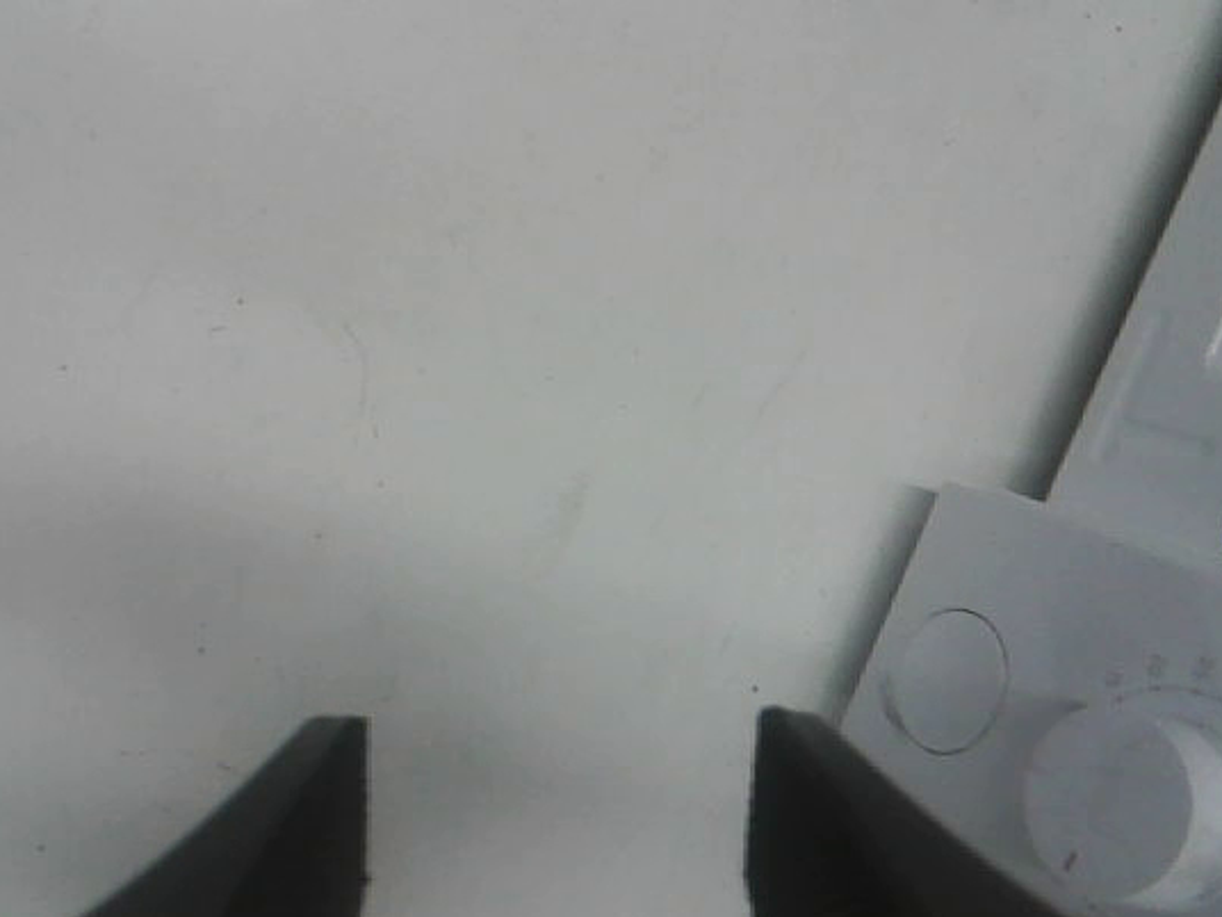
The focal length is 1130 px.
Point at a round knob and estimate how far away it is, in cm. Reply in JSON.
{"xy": [1134, 804], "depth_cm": 21.4}
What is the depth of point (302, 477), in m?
0.260
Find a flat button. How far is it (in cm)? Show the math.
Position in the image: (951, 680)
Edges: (910, 738), (992, 625)
Apparent span = √((992 − 910)² + (738 − 625)²) = 140 px
True span ≈ 3.6 cm
Distance = focal length × true span / apparent span = 1130 × 3.6 / 140 = 29.1 cm
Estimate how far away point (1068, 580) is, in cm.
26.3
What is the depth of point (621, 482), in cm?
28.6
